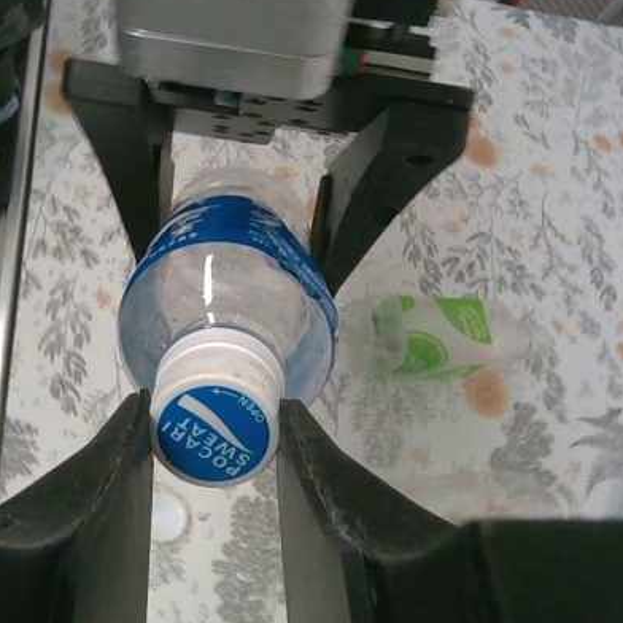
**If columns are counted from the image's left edge, is the half-hidden green bottle at (439, 334)'s column number minus the blue-label bottle at (224, 294)'s positive or negative?**
Positive.

**Suppose you stand behind the camera facing the same way. Which shoulder, right or left, is the half-hidden green bottle at (439, 334) farther from?**
Left.

